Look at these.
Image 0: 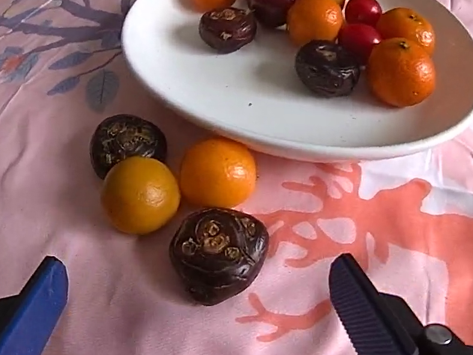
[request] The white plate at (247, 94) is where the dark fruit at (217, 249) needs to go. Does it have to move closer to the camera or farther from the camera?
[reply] Farther
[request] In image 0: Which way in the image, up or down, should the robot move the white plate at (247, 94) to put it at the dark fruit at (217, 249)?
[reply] Down
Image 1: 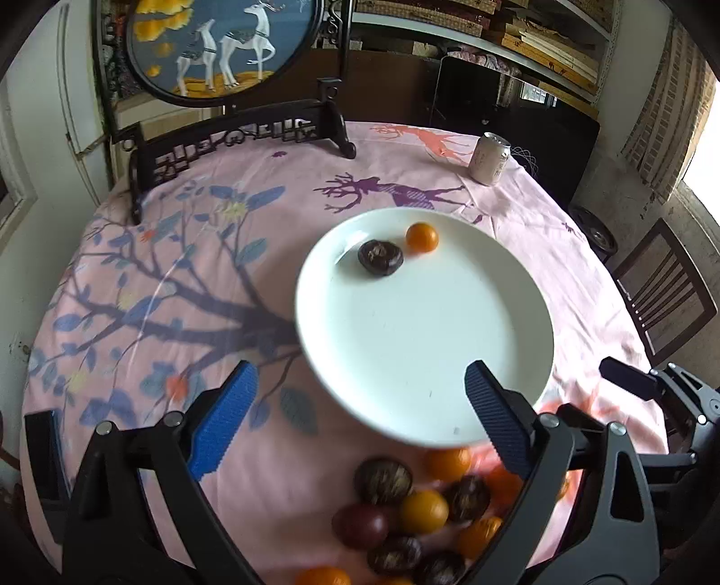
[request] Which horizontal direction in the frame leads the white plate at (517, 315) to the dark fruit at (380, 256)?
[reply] Left
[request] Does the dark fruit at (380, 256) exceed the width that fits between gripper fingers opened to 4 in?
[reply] Nope
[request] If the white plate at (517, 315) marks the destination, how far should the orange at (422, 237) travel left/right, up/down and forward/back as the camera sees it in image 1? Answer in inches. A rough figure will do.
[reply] Right 4 in; down 3 in; back 1 in
